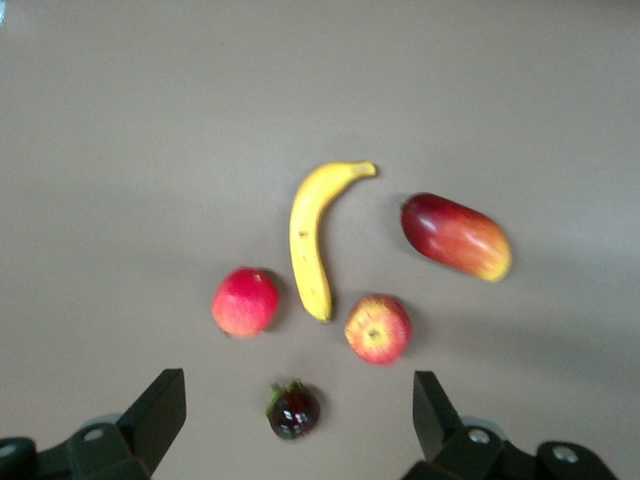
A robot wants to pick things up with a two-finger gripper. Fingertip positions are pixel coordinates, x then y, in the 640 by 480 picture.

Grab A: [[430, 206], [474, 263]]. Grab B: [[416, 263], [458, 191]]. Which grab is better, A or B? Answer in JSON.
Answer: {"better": "B", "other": "too_narrow"}

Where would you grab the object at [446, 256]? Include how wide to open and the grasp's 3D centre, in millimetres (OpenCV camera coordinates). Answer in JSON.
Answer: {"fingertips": [[436, 271], [470, 198]], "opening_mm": 84, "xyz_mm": [137, -9, 408]}

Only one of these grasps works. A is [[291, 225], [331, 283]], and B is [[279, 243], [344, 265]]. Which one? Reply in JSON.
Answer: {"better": "B", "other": "finger_hits_object"}

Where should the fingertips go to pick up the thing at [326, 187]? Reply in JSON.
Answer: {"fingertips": [[288, 223], [331, 237]]}

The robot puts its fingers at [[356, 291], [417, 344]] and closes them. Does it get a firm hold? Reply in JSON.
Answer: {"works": true}

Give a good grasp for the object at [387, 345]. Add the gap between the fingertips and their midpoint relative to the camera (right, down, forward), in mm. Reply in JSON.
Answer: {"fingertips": [[343, 311], [416, 341]], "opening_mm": 85, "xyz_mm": [62, 90, 426]}

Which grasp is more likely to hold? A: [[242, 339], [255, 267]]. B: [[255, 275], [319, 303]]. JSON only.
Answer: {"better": "A", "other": "finger_hits_object"}

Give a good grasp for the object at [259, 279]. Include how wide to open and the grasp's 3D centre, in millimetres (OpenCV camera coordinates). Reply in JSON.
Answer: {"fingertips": [[231, 266], [264, 336]], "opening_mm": 90, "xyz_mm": [-88, 67, 454]}

